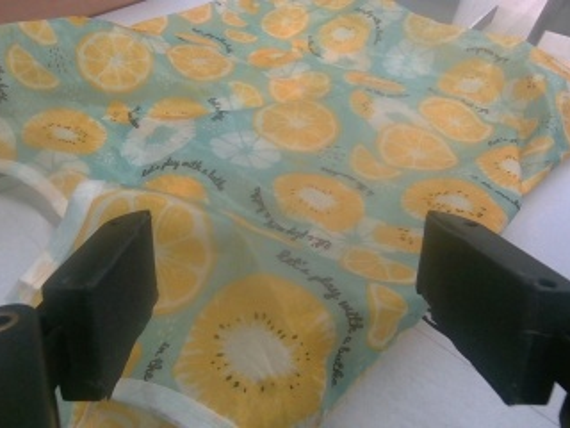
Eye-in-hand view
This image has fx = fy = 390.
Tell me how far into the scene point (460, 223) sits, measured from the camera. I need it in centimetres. 9.5 cm.
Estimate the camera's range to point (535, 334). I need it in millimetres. 71 mm.
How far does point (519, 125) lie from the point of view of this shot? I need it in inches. 10.9 in.
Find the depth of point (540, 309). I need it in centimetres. 7.0 cm.
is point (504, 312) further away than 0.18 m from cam No.
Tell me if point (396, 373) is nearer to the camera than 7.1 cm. No.
